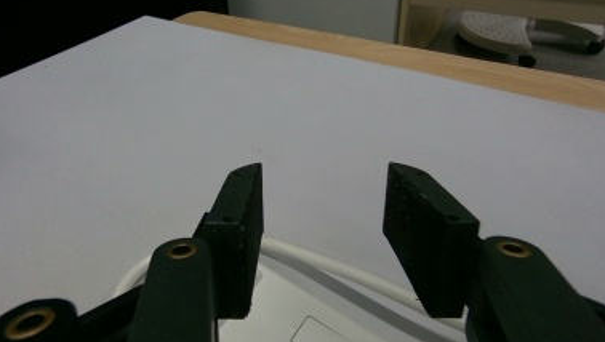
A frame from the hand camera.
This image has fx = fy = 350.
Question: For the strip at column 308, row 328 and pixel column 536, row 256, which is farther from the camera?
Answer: strip at column 308, row 328

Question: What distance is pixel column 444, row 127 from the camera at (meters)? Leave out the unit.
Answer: 0.28

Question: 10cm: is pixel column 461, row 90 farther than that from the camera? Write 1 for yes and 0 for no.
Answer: 1

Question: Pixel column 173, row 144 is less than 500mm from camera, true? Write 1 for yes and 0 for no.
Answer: 1

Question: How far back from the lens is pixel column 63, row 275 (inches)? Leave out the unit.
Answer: 8

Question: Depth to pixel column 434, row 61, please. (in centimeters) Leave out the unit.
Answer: 40

